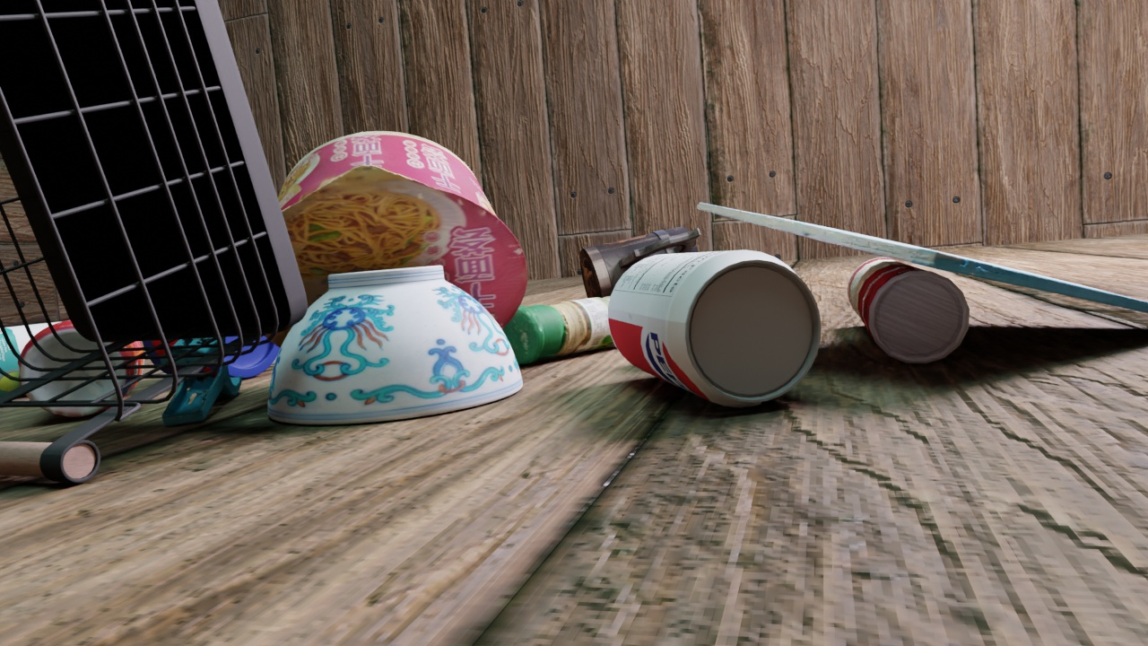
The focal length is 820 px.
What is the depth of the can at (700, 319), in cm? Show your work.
Edge pixels: (609, 328), (820, 328)
Real span ≈ 10.6 cm
Span in pixels = 820 - 609 = 211 px
Depth = focal length · real span / span in pixels = 820 · 10.6 / 211 = 41.2 cm
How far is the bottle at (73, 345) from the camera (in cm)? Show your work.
Edge pixels: (19, 369), (144, 369)
Real span ≈ 8.4 cm
Span in pixels = 144 - 19 = 125 px
Depth = focal length · real span / span in pixels = 820 · 8.4 / 125 = 55.1 cm
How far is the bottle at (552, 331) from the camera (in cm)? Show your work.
Edge pixels: (507, 337), (608, 324)
Real span ≈ 7.5 cm
Span in pixels = √((608 - 507)² + (337 - 324)²) = 102 px
Depth = focal length · real span / span in pixels = 820 · 7.5 / 102 = 60.3 cm
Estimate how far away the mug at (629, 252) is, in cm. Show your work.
Edge pixels: (581, 274), (698, 247)
Real span ≈ 12.1 cm
Span in pixels = √((698 - 581)² + (274 - 247)²) = 120 px
Depth = focal length · real span / span in pixels = 820 · 12.1 / 120 = 82.7 cm
